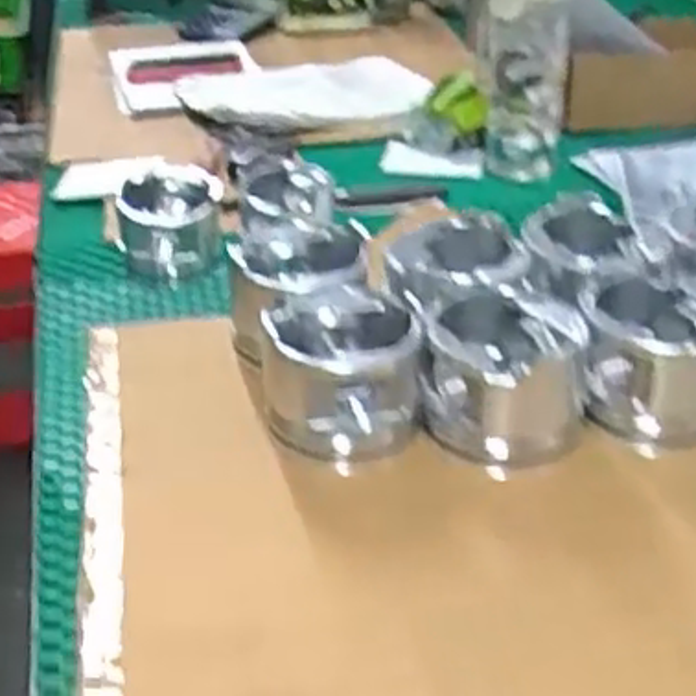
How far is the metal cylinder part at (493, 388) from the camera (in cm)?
70.4
